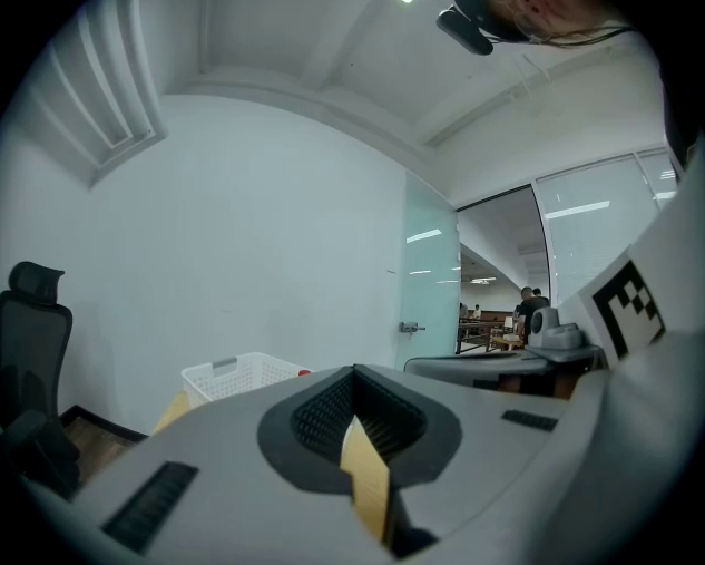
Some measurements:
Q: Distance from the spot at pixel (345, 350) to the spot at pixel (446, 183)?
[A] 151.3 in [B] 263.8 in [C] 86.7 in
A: [C] 86.7 in
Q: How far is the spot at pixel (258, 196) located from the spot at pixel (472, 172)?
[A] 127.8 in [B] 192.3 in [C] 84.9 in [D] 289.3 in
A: [C] 84.9 in
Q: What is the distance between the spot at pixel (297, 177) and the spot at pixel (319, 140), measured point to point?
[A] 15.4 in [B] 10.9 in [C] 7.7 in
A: [A] 15.4 in
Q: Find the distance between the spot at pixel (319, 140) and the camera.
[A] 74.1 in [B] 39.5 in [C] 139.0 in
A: [B] 39.5 in
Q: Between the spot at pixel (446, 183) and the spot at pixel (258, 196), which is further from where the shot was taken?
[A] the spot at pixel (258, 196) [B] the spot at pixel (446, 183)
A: [B] the spot at pixel (446, 183)
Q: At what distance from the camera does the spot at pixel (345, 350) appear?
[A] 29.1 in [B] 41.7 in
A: [B] 41.7 in
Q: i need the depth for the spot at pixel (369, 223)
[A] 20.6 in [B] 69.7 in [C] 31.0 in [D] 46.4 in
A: [D] 46.4 in
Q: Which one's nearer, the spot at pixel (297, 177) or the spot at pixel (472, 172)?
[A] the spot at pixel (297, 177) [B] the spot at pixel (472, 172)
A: [A] the spot at pixel (297, 177)
